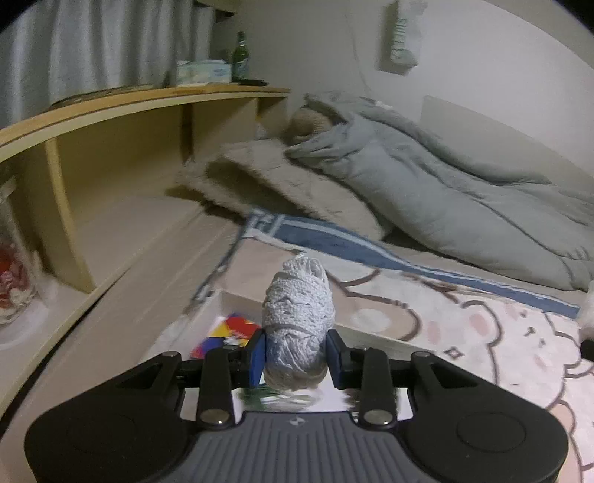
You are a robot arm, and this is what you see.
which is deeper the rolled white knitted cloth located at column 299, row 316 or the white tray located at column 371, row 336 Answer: Of the rolled white knitted cloth located at column 299, row 316 and the white tray located at column 371, row 336, the one farther from the camera is the white tray.
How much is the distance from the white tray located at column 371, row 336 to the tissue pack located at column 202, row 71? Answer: Measured point to point, the white tray located at column 371, row 336 and the tissue pack located at column 202, row 71 are 81.4 cm apart.
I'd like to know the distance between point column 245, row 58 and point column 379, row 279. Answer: distance from point column 245, row 58 to point column 379, row 279 is roughly 99.5 cm
